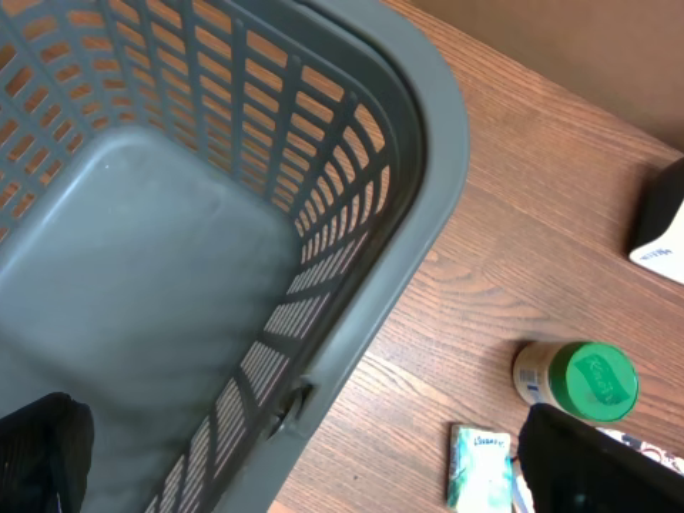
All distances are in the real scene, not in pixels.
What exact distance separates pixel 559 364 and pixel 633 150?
0.298 metres

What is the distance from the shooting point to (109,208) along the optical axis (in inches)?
16.06

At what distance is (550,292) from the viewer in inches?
19.94

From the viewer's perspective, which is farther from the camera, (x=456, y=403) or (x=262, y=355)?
(x=456, y=403)

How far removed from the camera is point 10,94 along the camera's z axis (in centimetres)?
29.6

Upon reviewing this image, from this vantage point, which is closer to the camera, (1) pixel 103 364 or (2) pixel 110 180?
(1) pixel 103 364

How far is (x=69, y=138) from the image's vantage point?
37.8 centimetres

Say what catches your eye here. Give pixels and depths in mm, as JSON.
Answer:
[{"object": "small teal packet", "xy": [480, 463], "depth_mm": 427}, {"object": "green-lidded jar", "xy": [577, 384], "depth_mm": 401}, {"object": "large grey slatted basket", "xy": [415, 185], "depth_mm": 192}]

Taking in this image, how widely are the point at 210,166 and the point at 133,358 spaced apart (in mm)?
188

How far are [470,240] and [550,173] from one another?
12.6cm

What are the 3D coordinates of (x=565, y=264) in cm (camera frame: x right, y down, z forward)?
(23.7, 0.9, 51.5)

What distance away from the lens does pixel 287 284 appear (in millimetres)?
422

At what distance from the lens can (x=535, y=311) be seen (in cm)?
49.9

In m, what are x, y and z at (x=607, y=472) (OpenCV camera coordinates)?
(0.041, 0.033, 0.074)

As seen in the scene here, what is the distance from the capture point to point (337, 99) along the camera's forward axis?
0.859ft

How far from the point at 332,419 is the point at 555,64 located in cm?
46.5

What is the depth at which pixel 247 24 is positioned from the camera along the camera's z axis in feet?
0.749

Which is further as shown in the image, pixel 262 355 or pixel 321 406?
pixel 262 355
